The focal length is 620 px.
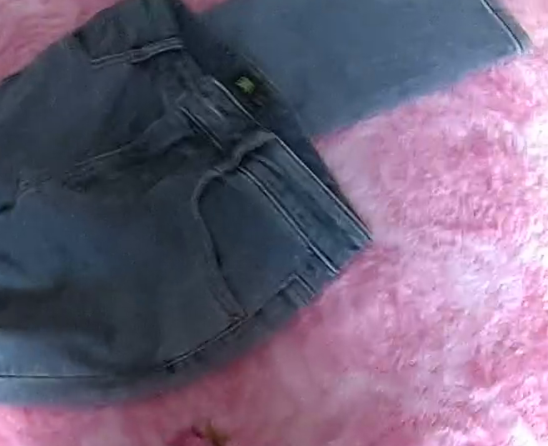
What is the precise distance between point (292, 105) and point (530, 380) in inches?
11.10

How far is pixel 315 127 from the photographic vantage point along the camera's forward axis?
19.59 inches

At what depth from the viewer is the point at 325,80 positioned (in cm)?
51.9

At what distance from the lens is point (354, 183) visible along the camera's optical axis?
482mm

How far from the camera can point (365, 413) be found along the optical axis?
407 mm

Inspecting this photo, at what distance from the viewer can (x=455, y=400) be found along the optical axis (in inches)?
15.76

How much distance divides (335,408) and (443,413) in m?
0.076

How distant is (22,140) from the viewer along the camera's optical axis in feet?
1.827

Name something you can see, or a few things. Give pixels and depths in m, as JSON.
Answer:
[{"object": "pink floral bedspread", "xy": [481, 280], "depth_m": 0.433}]

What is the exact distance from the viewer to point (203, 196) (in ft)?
1.602

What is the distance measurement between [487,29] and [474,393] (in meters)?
0.316

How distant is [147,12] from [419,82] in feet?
0.839

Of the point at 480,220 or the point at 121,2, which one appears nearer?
the point at 480,220

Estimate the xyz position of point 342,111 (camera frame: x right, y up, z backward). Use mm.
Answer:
(58, 92, -503)

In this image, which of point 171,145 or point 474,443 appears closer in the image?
point 474,443

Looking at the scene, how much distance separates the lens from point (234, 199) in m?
0.479

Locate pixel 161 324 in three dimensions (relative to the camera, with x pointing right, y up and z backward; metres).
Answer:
(-0.081, -0.073, -0.438)
